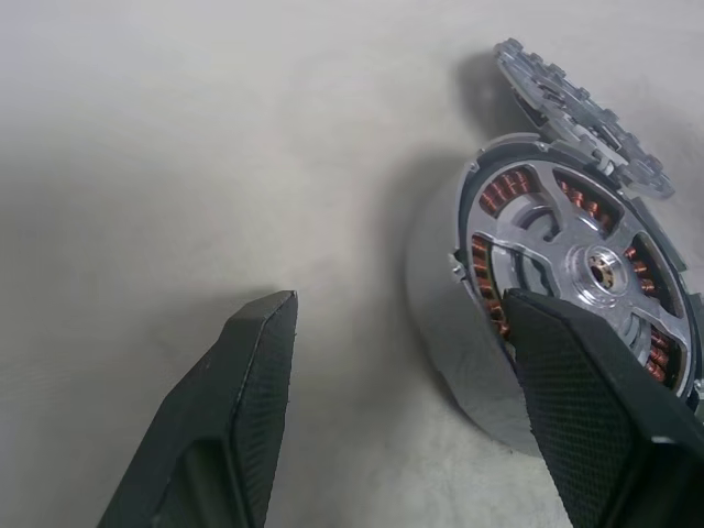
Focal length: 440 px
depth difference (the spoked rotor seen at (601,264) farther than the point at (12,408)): 5cm
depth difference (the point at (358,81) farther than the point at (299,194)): 3cm
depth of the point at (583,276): 13cm
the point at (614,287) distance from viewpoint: 13cm
